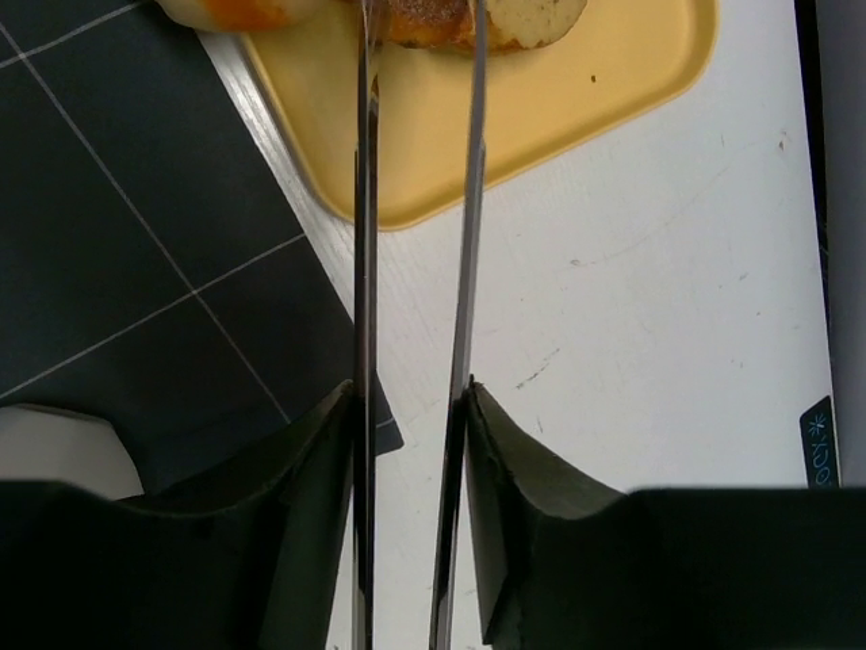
The Euclidean distance from the gripper fingertips to the yellow tray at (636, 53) is 22 centimetres.
